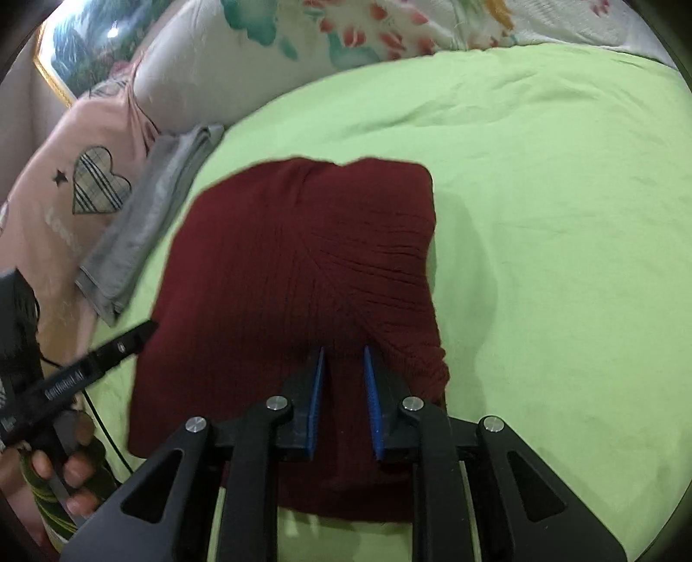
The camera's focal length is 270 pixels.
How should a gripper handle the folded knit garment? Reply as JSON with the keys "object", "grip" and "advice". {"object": "folded knit garment", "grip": "gentle pinch through the folded layers", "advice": "Lift slowly and keep the layers together so it does not unfold or snag."}
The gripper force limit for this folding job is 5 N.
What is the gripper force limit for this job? The gripper force limit is 5 N.
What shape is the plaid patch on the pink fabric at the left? The plaid patch is shaped like a heart.
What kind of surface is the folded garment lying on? It is lying on a bed covered with a sheet.
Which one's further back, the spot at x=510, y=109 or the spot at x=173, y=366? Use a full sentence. Comparing the spot at x=173, y=366 and the spot at x=510, y=109, the more distant object is the spot at x=510, y=109.
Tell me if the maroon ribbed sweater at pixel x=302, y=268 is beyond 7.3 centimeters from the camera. yes
